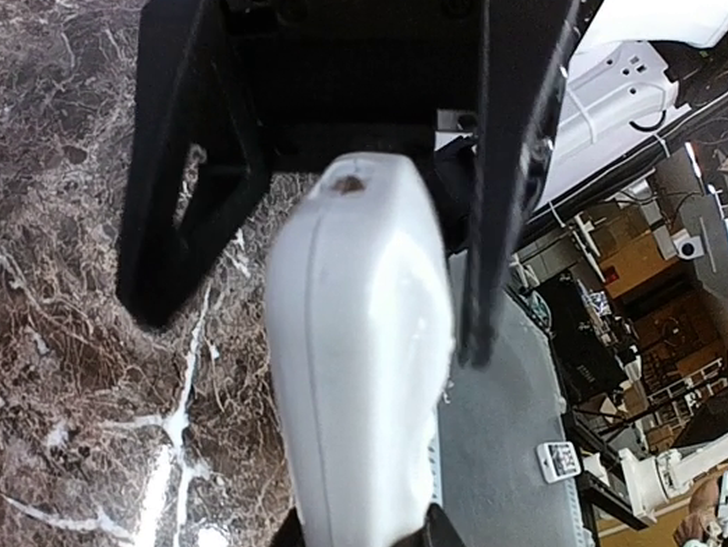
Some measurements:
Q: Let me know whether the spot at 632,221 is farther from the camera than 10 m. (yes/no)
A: no
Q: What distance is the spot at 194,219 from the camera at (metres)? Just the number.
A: 0.107
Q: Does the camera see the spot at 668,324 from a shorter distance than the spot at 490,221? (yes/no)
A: no
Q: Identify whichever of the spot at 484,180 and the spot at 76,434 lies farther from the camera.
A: spot at 76,434
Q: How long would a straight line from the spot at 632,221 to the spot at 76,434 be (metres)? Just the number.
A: 4.570
